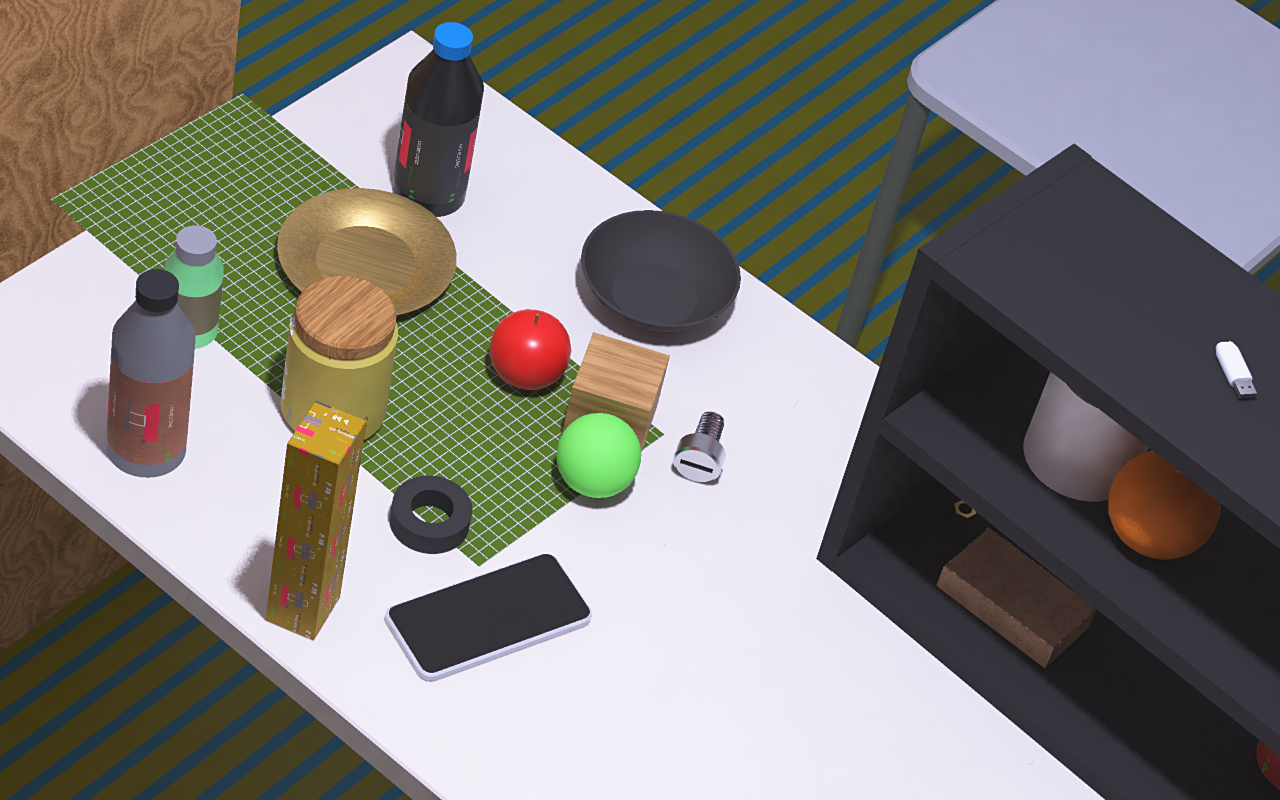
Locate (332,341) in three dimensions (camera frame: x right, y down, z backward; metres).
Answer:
(-0.224, -0.043, -2.210)

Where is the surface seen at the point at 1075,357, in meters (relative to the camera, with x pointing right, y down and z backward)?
(0.288, -0.028, -2.007)

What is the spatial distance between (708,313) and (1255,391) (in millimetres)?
557

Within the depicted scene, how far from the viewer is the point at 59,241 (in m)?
2.78

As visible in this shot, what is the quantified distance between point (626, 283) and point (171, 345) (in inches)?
17.51

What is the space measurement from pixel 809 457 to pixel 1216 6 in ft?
4.37

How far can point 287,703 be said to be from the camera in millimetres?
3180

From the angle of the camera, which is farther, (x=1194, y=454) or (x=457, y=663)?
(x=457, y=663)

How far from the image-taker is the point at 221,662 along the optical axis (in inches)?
126.01

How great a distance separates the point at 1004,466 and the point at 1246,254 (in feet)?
3.74

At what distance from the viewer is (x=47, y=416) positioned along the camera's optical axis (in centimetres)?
226.5

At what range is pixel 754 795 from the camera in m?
2.14

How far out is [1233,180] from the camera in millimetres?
3282

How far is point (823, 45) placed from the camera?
4.04 metres

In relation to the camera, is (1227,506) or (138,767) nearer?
(1227,506)

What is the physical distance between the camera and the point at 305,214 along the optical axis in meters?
2.43

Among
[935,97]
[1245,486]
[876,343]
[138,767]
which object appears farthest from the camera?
[876,343]

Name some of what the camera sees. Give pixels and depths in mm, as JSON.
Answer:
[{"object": "bottle", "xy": [440, 124], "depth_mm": 2397}]
